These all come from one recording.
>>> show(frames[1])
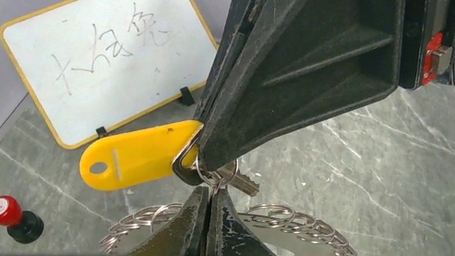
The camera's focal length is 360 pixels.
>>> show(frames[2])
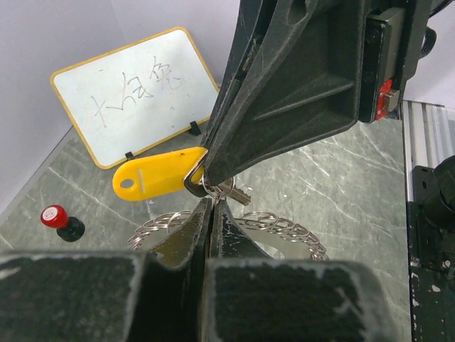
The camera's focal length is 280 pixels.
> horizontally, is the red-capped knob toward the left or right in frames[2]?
left
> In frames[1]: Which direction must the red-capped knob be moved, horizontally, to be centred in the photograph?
right
